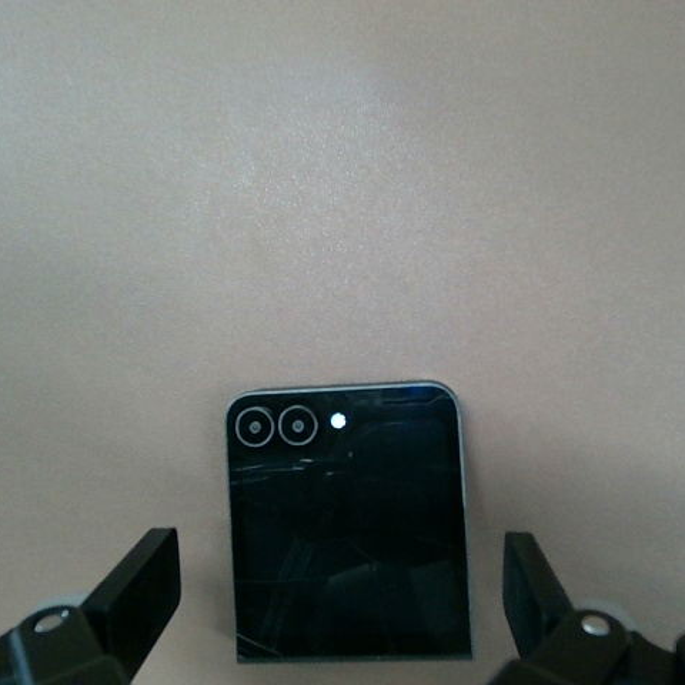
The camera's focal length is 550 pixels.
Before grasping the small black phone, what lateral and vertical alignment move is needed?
left by 0.0 cm; up by 1.7 cm

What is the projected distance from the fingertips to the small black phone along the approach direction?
0.6 cm

